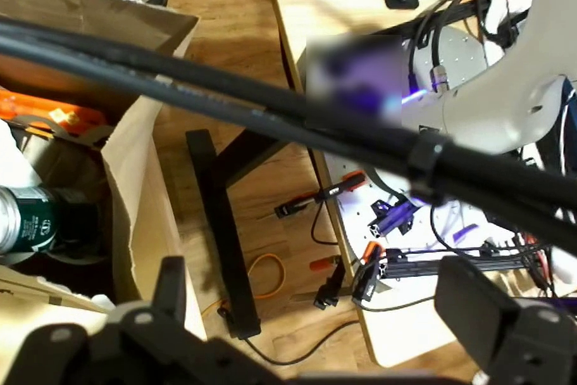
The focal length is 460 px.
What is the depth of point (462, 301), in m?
0.144
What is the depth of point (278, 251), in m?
1.593
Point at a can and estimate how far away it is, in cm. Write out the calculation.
Location: (32, 219)
Edges: (30, 187), (34, 252)
Size in pixels = √((34 − 30)² + (252 − 187)²) = 65 px
Actual size ≈ 5.4 cm
Distance = focal length × actual size / size in pixels = 460 × 5.4 / 65 = 38.2 cm
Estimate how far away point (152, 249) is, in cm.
65.1
